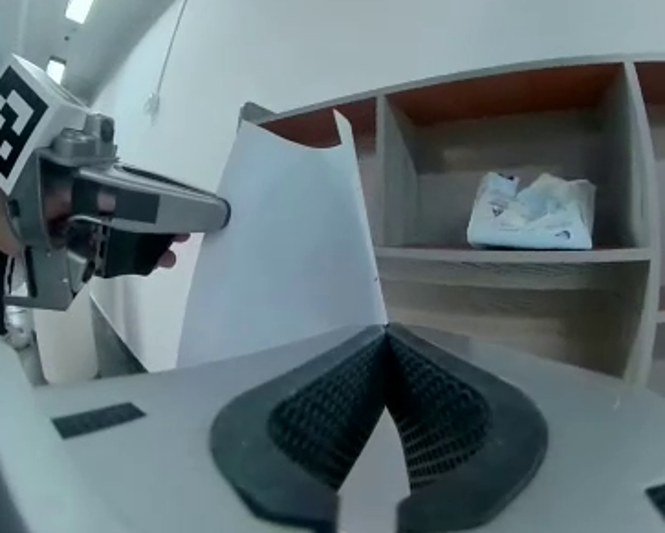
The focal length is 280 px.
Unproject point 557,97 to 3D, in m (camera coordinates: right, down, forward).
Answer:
(0.296, -0.210, 0.241)

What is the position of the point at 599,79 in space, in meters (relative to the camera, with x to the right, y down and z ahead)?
(0.306, -0.199, 0.175)

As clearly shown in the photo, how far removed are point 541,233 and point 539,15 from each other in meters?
0.396

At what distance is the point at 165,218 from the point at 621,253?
1.264 feet

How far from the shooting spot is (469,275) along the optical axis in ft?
1.270

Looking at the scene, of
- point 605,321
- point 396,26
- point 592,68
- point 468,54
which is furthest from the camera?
point 396,26

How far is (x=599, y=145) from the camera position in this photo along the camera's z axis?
0.250 m

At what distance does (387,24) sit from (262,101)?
0.378 metres

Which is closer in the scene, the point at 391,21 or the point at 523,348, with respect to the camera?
the point at 523,348

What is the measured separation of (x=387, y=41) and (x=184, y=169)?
2.624 feet

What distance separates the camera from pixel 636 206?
0.593 ft

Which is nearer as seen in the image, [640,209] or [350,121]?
[640,209]

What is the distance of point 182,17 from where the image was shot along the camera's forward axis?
1.015 metres

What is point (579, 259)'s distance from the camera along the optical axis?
0.687 feet

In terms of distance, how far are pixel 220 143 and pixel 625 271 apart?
951 mm

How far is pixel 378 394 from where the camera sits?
11.2 cm

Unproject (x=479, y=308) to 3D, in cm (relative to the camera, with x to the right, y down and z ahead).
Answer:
(22.2, 7.4, 39.9)

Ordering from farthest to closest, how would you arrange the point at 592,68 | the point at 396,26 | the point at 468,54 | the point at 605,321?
the point at 396,26, the point at 468,54, the point at 605,321, the point at 592,68

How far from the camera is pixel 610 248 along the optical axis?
205 mm

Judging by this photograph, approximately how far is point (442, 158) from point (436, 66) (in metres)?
0.175

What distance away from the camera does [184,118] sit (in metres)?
0.915

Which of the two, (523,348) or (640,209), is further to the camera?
(523,348)

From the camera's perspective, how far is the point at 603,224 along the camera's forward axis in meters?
0.266
